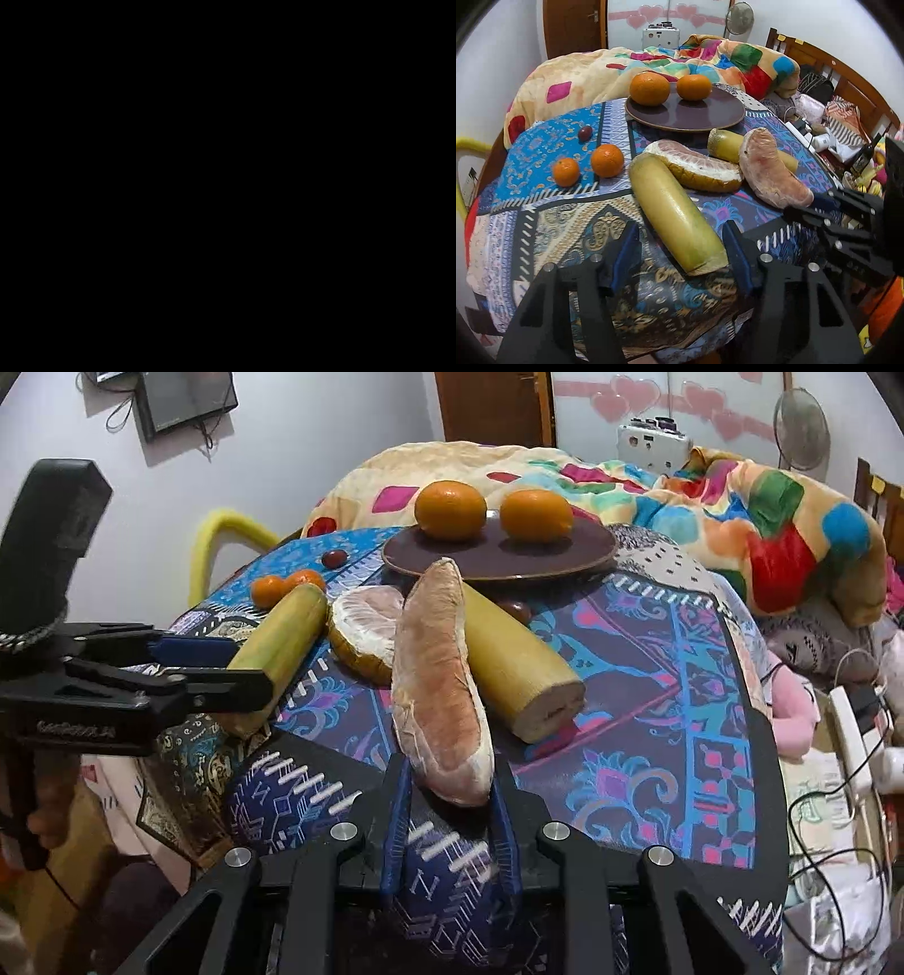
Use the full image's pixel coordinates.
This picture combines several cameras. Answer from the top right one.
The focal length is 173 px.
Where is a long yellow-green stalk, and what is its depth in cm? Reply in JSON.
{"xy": [674, 215], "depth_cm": 11.8}
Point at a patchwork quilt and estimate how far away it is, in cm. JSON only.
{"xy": [736, 58], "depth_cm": 61.5}
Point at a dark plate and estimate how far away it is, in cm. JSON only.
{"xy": [685, 114], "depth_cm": 25.6}
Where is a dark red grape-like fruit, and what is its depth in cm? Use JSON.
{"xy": [584, 132], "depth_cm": 20.9}
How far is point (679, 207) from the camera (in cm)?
12.2
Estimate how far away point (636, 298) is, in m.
0.102
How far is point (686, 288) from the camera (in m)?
0.110
